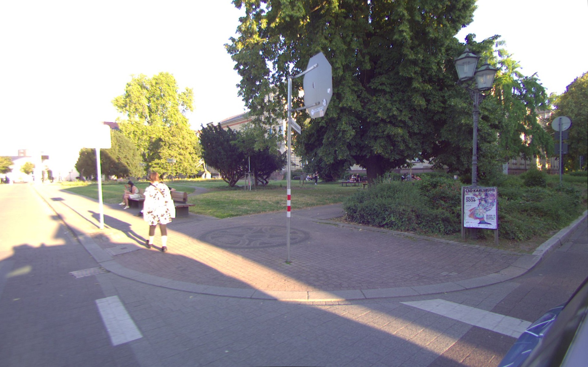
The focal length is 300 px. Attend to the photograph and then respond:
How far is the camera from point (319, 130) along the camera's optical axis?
57.9ft

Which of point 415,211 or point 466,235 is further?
point 415,211

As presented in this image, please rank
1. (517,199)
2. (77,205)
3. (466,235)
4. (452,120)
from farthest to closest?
(77,205)
(452,120)
(517,199)
(466,235)

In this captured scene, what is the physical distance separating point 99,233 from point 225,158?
46.5 feet

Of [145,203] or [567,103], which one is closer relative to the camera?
[145,203]

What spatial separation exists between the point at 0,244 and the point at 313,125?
12.7 meters

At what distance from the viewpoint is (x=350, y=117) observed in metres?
14.1

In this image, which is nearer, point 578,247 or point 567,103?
point 578,247

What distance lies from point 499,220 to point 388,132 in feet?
23.7

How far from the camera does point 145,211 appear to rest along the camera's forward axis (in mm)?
6276

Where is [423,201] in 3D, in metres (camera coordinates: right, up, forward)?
(3.86, -0.60, 8.83)

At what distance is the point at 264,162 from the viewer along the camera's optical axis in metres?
24.7

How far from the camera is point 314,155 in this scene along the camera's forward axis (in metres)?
18.3

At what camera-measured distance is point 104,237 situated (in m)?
8.02

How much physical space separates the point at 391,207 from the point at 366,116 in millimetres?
7801

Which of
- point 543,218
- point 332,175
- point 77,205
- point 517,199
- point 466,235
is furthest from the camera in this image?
point 332,175

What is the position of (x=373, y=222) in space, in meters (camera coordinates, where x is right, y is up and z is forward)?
(2.40, -1.18, 8.73)

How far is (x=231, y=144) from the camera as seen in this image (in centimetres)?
2308

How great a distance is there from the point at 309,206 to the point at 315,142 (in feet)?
20.3

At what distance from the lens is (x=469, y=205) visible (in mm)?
6814

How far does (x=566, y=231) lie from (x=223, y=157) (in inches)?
746

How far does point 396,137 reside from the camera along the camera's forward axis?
44.2ft

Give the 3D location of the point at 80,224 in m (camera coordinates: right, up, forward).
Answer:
(-6.99, -1.41, 10.16)
